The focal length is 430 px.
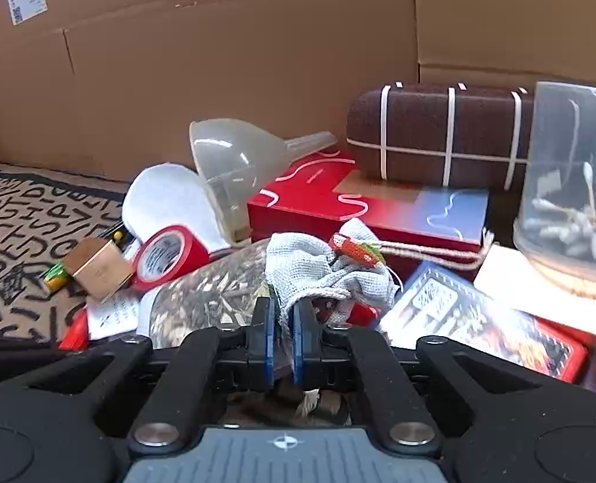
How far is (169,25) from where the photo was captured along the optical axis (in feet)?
1.035

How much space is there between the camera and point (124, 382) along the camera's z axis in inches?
2.92

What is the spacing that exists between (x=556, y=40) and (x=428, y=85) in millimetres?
91

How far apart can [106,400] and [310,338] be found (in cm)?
5.9

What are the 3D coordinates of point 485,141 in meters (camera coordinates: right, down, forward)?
(0.109, -0.056, 0.231)

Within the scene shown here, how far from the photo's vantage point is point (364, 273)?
158 mm

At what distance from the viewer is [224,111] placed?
342 millimetres

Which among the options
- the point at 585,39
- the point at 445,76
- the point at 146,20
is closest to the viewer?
the point at 585,39

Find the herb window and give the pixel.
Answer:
(203,298)

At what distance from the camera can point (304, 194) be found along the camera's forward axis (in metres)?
0.264

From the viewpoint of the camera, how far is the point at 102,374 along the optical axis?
77 mm

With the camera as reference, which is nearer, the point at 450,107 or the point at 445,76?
the point at 450,107

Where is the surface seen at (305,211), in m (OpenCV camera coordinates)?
(0.004, -0.017, 0.248)

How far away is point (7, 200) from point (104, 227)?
186 millimetres

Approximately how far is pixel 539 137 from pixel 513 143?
0.044m

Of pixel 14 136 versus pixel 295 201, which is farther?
pixel 14 136

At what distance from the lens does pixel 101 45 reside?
35.1 centimetres

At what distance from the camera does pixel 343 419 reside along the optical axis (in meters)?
0.184
